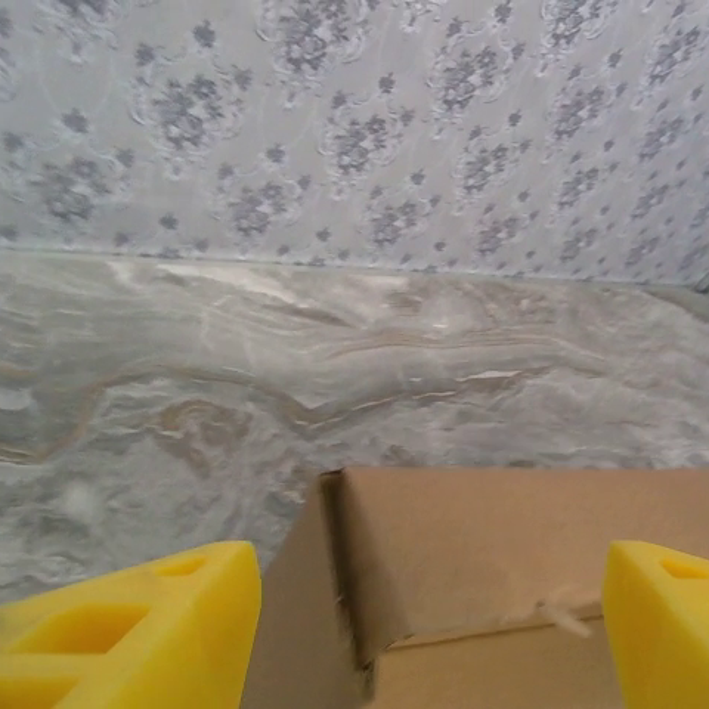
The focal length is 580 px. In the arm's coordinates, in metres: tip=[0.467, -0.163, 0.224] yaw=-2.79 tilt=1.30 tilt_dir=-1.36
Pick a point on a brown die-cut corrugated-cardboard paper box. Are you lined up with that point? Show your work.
Brown die-cut corrugated-cardboard paper box: pixel (426, 587)
Where the gripper would land if lowered straight down: (335, 666)
Gap right in the image ≈ 0.015 m
Gap up in the image ≈ 0.014 m
Image right, in the arm's axes = (cos(yaw), sin(yaw)) = (cos(-2.79), sin(-2.79)) = (-0.939, -0.344)
Image up, in the arm's axes = (-sin(yaw), cos(yaw)) = (0.344, -0.939)
Move = gap right × image right + gap up × image up = 0.015 × (-0.939, -0.344) + 0.014 × (0.344, -0.939) = (-0.009, -0.018) m
Goal = tip + move = (0.467, -0.163) + (-0.009, -0.018) = (0.458, -0.181) m
Length of the move = √((-0.009)² + (-0.018)²) = 0.02012 m
Lined up (within 0.02 m)? 0.02012 ≥ 0.02, so no
